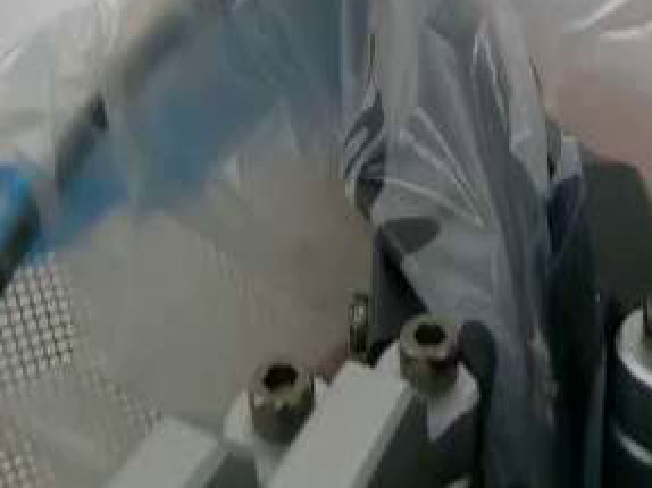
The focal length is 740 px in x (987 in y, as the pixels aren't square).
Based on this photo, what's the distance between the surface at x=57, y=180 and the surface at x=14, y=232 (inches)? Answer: 0.6 inches
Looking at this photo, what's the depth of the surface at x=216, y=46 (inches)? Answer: 6.8 inches
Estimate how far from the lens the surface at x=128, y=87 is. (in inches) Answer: 7.5 inches
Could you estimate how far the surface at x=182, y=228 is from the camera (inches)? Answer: 8.0 inches
